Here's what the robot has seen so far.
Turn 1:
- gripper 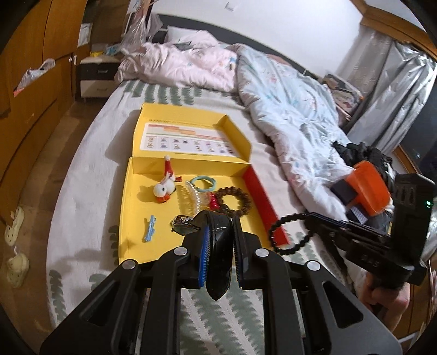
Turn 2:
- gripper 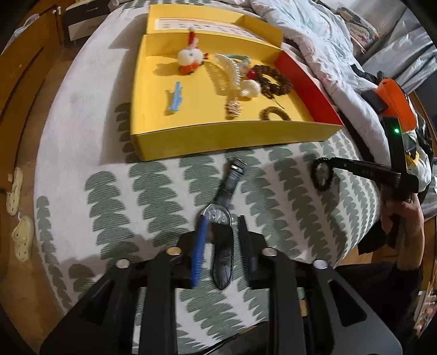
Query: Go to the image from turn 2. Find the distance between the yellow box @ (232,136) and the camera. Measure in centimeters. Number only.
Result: 19.2
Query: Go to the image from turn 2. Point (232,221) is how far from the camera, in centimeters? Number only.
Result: 20.2
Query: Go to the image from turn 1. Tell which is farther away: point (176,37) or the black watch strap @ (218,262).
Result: point (176,37)
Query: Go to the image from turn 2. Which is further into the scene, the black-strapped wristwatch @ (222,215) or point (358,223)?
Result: point (358,223)
